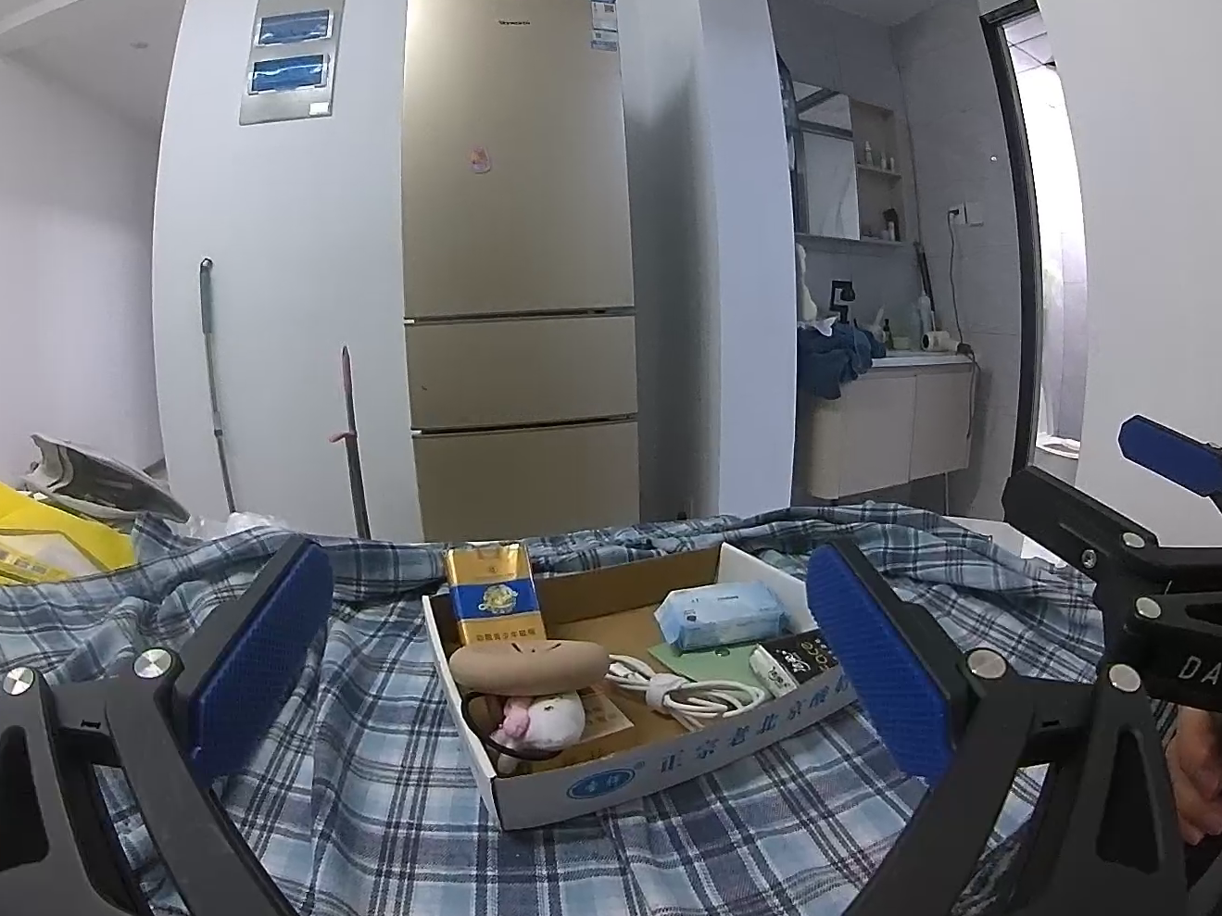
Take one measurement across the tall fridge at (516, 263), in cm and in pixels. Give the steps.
Physical span ≈ 51.7 cm
Edge pixels: (404, 267), (630, 259)
Apparent span = sqrt((630 - 404)^2 + (267 - 259)^2) = 226 px
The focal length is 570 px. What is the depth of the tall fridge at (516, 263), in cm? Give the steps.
Distance from the camera = focal length * physical span / apparent span = 570 * 51.7 / 226 = 130.4 cm
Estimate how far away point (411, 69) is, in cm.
115.7
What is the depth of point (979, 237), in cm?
174.1
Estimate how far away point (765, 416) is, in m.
1.50
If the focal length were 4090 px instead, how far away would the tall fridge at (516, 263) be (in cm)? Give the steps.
Distance from the camera = focal length * physical span / apparent span = 4090 * 51.7 / 226 = 935.6 cm
